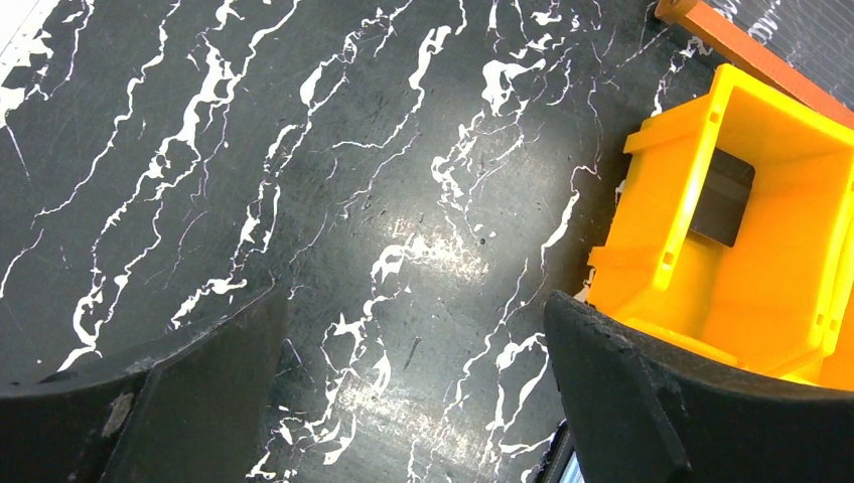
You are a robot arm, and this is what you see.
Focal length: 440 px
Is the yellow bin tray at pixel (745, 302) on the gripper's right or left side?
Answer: right
